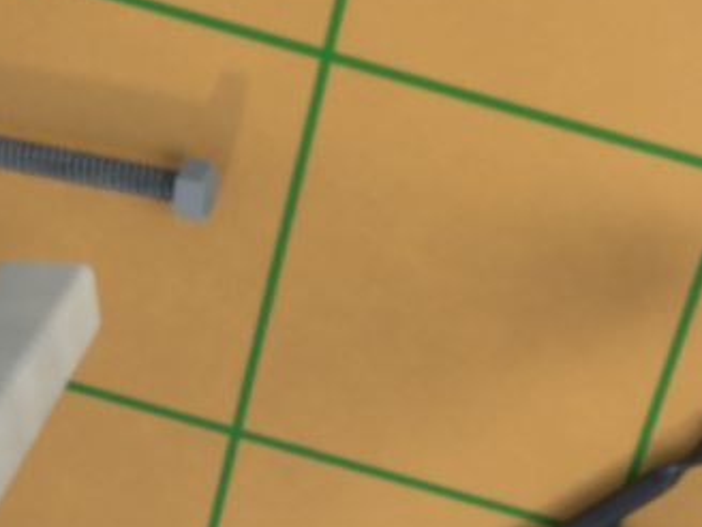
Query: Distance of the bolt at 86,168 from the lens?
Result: about 125 mm
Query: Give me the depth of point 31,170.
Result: about 127 mm
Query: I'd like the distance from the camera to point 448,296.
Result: about 127 mm
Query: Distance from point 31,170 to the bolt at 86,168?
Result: about 7 mm
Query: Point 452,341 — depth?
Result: about 128 mm
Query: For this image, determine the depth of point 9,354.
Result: about 94 mm
